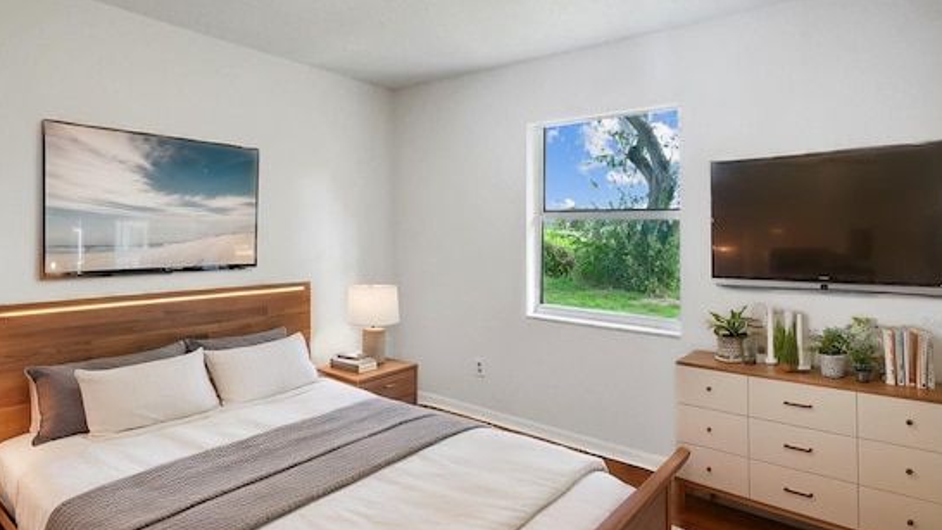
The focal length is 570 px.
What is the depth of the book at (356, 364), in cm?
381.9
